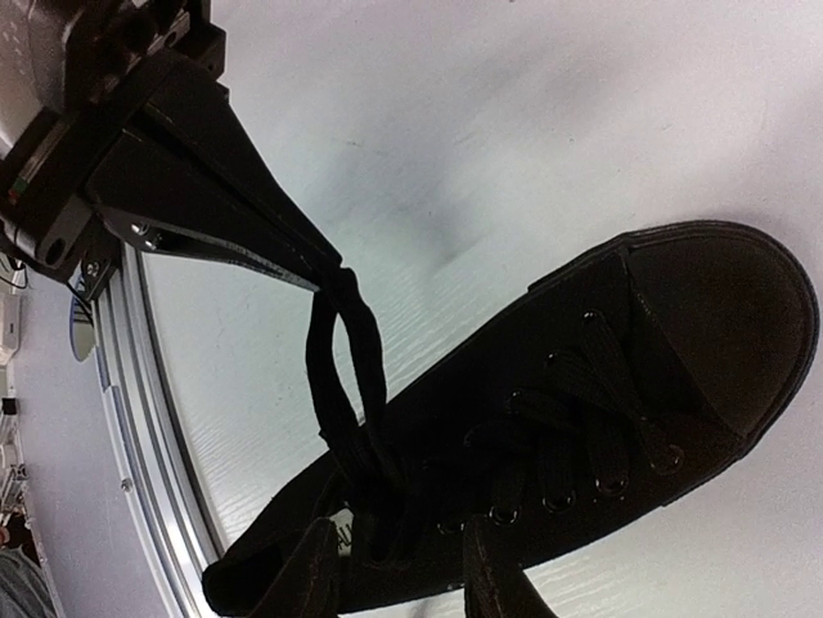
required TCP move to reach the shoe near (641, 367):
right: 6.5 centimeters / up: 2.3 centimeters / forward: 3.1 centimeters
